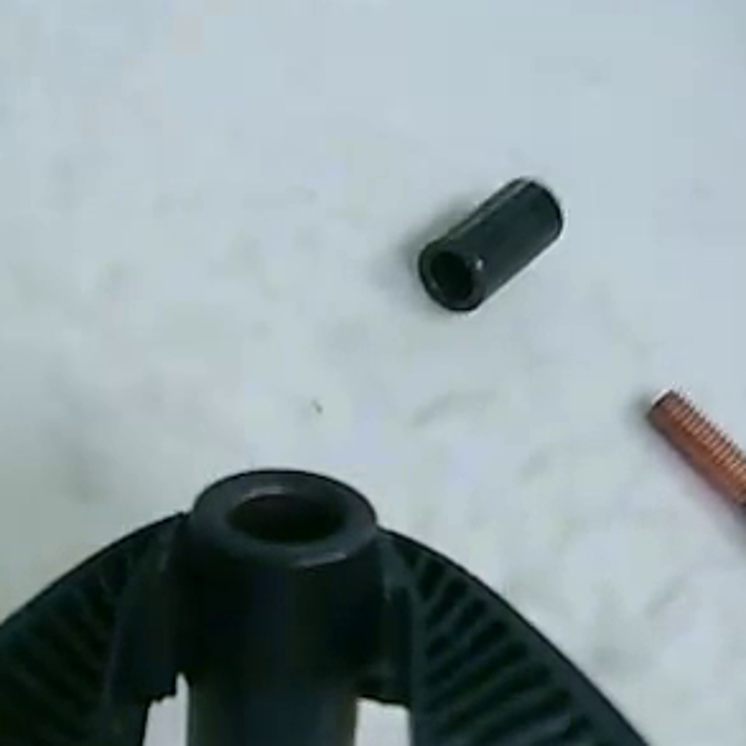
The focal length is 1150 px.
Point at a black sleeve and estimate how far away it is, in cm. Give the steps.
Position in the image: (281, 663)
Endpoints: (176, 656), (378, 656)
Apparent span = 378 - 176 = 202 px
Actual span: about 2.2 cm
Distance = focal length * actual span / apparent span = 1150 * 2.2 / 202 = 12.5 cm
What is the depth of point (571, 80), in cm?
31.6
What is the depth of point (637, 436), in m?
0.25
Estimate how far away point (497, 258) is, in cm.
25.1
